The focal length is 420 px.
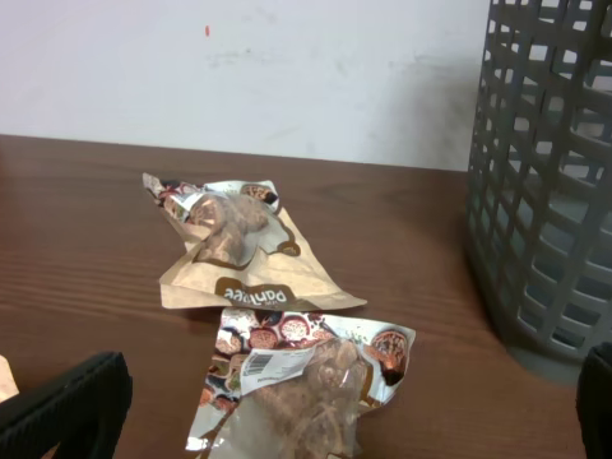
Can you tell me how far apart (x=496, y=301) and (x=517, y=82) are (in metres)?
0.17

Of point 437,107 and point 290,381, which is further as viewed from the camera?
point 437,107

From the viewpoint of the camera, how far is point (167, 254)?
0.41m

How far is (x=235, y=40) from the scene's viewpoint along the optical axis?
21.61 inches

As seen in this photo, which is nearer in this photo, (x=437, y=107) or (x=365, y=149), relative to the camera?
(x=437, y=107)

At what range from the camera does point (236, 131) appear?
0.62m

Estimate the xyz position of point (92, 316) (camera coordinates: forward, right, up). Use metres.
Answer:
(0.337, -0.170, -0.070)

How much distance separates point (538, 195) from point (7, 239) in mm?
476

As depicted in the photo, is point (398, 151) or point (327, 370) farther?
point (398, 151)

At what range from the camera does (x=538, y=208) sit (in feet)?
0.80

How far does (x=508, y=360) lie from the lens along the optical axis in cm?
30.8

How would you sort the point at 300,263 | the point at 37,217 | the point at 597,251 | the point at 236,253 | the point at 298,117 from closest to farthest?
the point at 597,251 < the point at 236,253 < the point at 300,263 < the point at 37,217 < the point at 298,117

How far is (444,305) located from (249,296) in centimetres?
16.9

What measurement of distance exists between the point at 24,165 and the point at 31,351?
36.7cm

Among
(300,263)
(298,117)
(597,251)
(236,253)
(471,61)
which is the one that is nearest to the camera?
(597,251)

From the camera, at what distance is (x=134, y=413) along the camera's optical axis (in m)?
0.27

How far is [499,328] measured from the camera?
12.66 inches

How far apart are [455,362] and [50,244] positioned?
0.39 m

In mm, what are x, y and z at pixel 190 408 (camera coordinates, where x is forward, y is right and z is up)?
(270, -74, -116)

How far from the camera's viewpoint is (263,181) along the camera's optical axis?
20.24 inches

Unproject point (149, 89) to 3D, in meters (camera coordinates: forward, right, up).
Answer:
(0.598, -0.222, 0.199)

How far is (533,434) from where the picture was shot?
0.844 ft

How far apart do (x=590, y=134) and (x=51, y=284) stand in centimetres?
41.3
